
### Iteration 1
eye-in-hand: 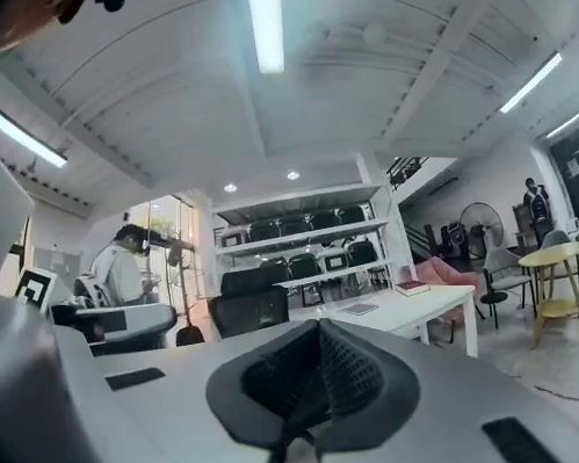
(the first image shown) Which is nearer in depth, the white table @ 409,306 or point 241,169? The white table @ 409,306.

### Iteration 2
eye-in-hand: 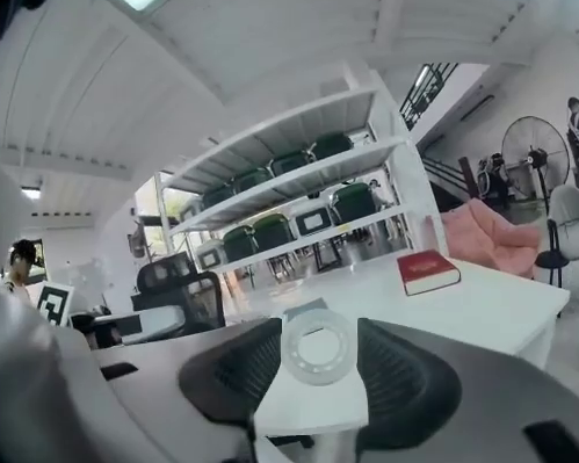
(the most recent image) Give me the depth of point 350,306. Around 1.9 ft.
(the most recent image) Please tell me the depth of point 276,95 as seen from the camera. Around 6.1 ft.
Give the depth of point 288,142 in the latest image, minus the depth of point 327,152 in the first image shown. -3.8 ft.
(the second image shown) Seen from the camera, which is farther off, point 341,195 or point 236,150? Point 236,150.
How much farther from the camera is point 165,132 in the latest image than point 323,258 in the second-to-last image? 1.1 ft.
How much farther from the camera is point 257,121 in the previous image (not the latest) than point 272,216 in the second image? 1.7 ft.
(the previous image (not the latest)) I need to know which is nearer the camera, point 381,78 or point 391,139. Point 381,78.
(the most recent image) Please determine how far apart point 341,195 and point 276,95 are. Around 5.3 ft.
